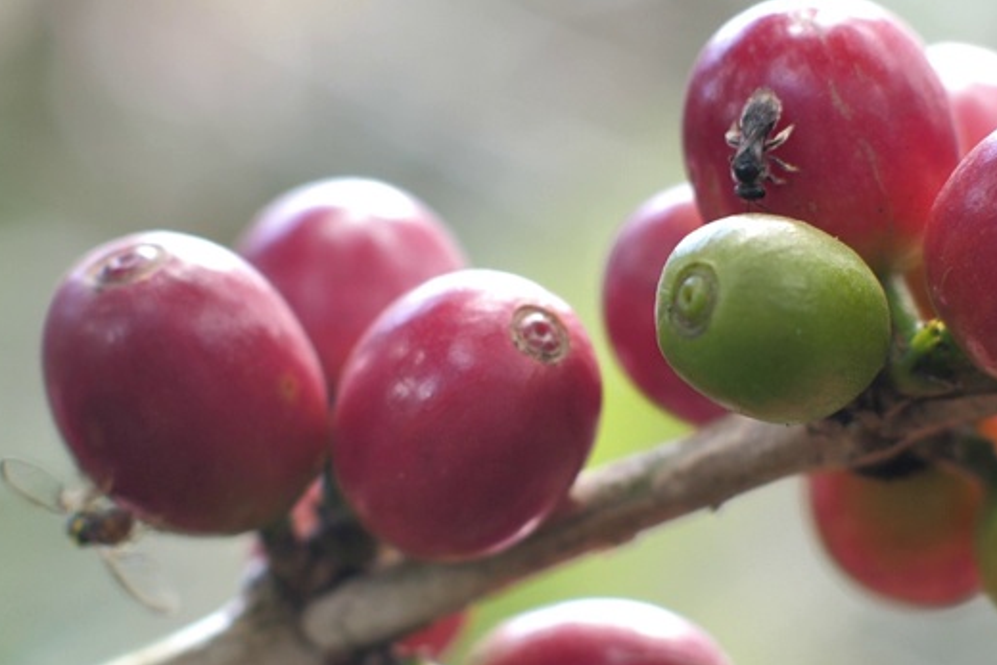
Input: What is the distance between the camera and the green coffee cherry at (771, 317) in cm? No need to be exact. Spell it out.
Output: twelve centimetres
Input: Give the depth of the red coffee cherry at (185, 384) relative to the camera. Measure in cm. No need to be exact. Spell it out.
Output: thirteen centimetres
Input: I want to know how far the white winged insect at (81, 518) is from the camera. Measure in cm. No need to be exact. Spell it out.
Output: fourteen centimetres
Input: How far away from the viewer does pixel (407, 416) sit in cm? No need to be exact. Spell it out.
Output: thirteen centimetres
